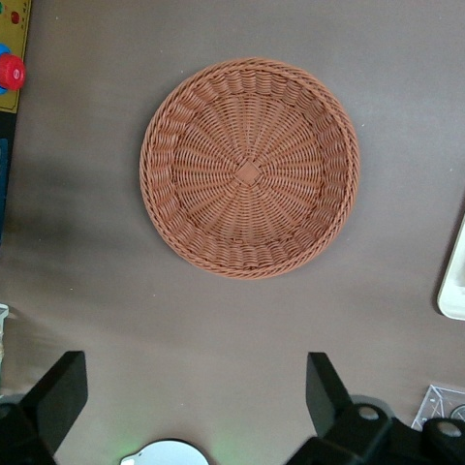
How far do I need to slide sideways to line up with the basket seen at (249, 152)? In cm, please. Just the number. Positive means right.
+4.6

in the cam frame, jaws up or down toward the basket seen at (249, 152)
up

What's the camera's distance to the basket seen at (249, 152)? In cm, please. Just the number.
53.2

